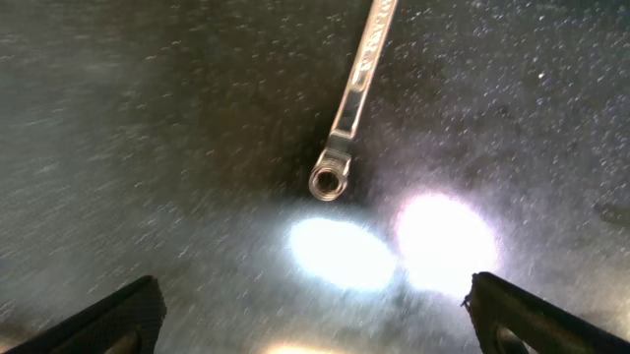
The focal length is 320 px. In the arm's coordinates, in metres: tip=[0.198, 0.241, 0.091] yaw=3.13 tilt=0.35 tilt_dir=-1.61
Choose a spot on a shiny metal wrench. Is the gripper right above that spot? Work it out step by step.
Shiny metal wrench: pixel (329, 175)
Going straight down, the gripper lands at: (317, 222)
Offset right in the picture: about 0.007 m
Offset up in the picture: about 0.027 m
Picture right, in the arm's axes = (cos(yaw), sin(yaw)) = (cos(3.13), sin(3.13)) = (-1.000, 0.012)
Picture up, in the arm's axes = (-sin(yaw), cos(yaw)) = (-0.012, -1.000)
Move = offset right * picture right + offset up * picture up = 0.007 * (-1.000, 0.012) + 0.027 * (-0.012, -1.000) = (-0.007, -0.027) m
New position = tip + move = (0.198, 0.241) + (-0.007, -0.027) = (0.191, 0.214) m
Length of the move = sqrt((-0.007)^2 + (-0.027)^2) = 0.028 m
Lined up (within 0.02 m)? 0.028 >= 0.02, so no
